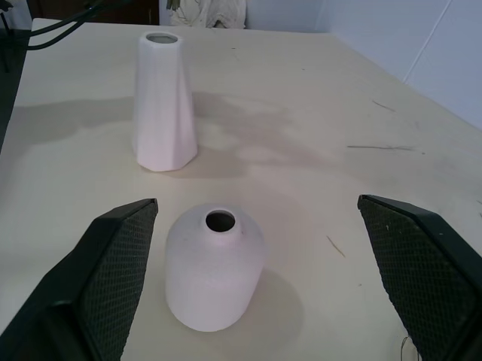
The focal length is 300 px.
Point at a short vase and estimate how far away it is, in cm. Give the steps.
Location: (214, 267)
Endpoints: (165, 267), (263, 267)
Apparent size = 263 - 165 = 98 px
Actual size ≈ 6.3 cm
Distance = focal length · actual size / apparent size = 300 · 6.3 / 98 = 19.3 cm
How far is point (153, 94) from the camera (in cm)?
29.2
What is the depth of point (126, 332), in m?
0.075
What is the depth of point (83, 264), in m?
0.061
